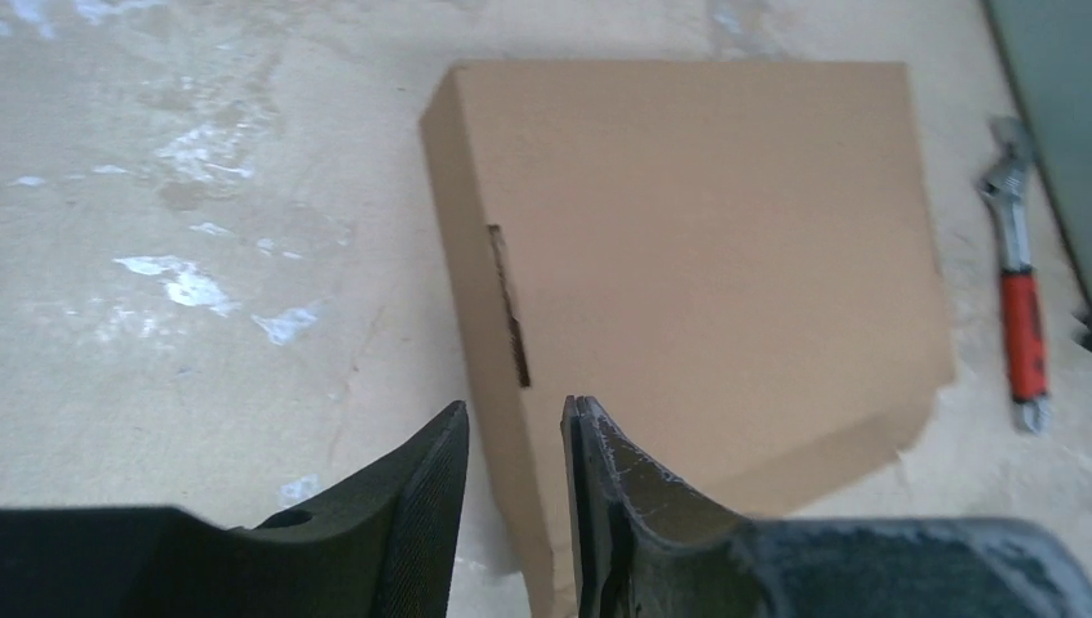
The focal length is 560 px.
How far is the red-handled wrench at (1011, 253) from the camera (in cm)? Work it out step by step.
True size ≈ 25.1 cm
Endpoints: (1002, 119), (1023, 428)
Size in pixels = √((1023 − 1002)² + (428 − 119)²) = 310 px
Distance = focal length × true size / size in pixels = 560 × 25.1 / 310 = 45.3 cm
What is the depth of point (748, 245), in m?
0.25
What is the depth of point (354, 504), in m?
0.08
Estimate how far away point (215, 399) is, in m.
0.21
